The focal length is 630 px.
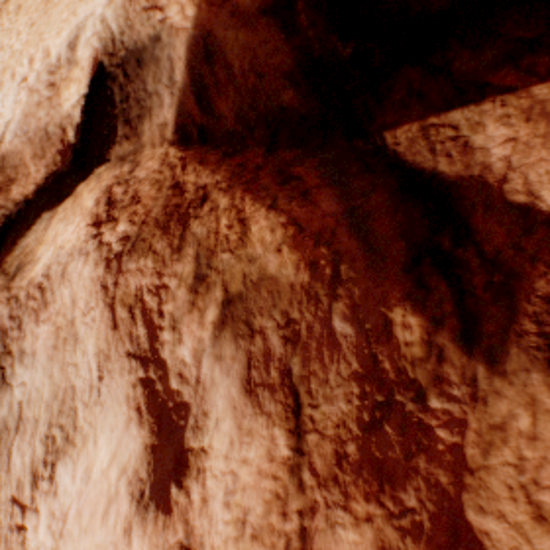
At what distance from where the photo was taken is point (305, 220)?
2.67m

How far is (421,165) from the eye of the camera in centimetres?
294

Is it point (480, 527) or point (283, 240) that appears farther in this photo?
point (283, 240)

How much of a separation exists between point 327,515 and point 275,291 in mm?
880

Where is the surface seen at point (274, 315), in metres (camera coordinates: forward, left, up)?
(2.56, 0.01, -0.16)

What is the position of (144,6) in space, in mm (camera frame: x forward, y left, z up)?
(3445, 739, 1513)

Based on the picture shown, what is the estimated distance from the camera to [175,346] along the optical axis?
271 centimetres

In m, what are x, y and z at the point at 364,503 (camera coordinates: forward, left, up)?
(2.10, -0.29, -0.74)

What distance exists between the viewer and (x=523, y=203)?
2592mm

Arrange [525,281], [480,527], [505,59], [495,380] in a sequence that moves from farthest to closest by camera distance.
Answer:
1. [505,59]
2. [525,281]
3. [495,380]
4. [480,527]

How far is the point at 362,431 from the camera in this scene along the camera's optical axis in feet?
7.44

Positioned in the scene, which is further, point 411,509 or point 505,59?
point 505,59

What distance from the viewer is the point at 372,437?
2.24 meters

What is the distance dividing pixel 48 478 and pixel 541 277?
230cm

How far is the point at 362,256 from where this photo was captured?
2550mm

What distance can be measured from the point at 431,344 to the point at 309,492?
680mm

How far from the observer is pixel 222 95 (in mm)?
3336

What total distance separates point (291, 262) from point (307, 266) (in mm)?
71

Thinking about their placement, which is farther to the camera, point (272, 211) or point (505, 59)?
point (505, 59)

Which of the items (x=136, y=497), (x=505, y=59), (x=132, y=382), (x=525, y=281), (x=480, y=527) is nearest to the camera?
(x=480, y=527)

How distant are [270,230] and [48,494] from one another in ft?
5.16

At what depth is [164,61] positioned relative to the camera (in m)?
3.39

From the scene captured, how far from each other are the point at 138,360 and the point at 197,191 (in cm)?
85
